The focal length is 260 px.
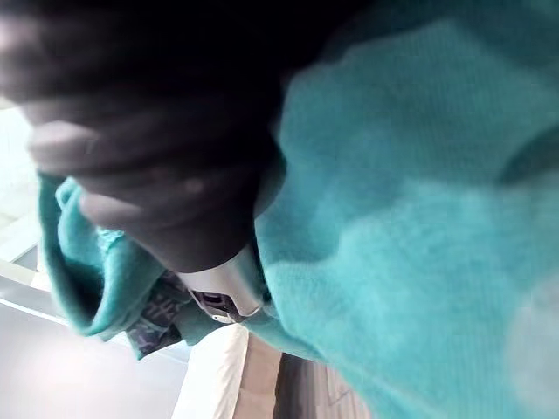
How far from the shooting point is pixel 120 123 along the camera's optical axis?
0.189ft

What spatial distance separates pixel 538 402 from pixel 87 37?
176 millimetres

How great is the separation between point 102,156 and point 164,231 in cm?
2.4

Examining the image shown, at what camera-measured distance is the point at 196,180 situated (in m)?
0.067

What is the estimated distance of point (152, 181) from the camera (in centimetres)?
6.5

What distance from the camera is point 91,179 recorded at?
0.066m

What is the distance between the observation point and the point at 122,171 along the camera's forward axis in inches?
2.49

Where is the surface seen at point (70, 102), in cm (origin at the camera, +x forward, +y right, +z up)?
(6.7, -5.2, 3.0)

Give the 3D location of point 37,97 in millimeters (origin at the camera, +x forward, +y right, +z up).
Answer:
(73, -66, 34)

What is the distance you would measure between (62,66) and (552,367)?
17.4cm

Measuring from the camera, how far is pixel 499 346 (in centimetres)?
9.3

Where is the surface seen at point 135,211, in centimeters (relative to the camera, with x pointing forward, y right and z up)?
(7.0, -3.6, 0.2)

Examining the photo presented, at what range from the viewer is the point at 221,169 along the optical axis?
0.226 ft

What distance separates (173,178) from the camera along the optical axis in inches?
2.57

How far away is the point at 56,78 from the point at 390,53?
90 mm

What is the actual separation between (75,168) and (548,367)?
15.5 centimetres

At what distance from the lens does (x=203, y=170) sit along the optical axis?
0.067 meters
